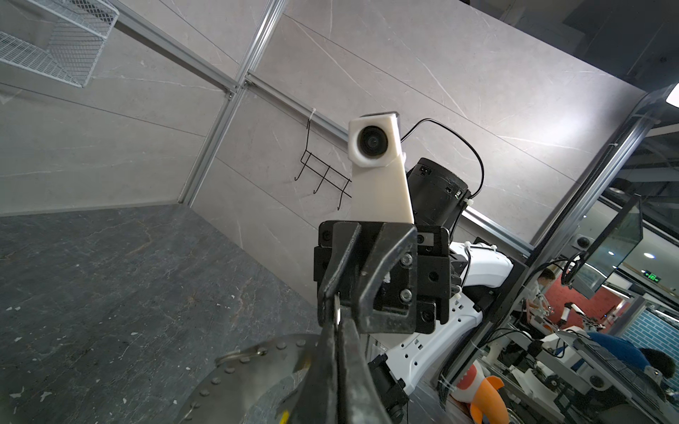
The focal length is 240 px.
pixel (86, 27) depth estimate = 35cm
real distance pixel (388, 202) to pixel (460, 75) = 67cm
pixel (163, 404) camera distance = 34cm
pixel (388, 202) depth = 18cm
farther from viewpoint pixel (417, 257) vs pixel (460, 75) = pixel (460, 75)
range to pixel (494, 118) = 66cm
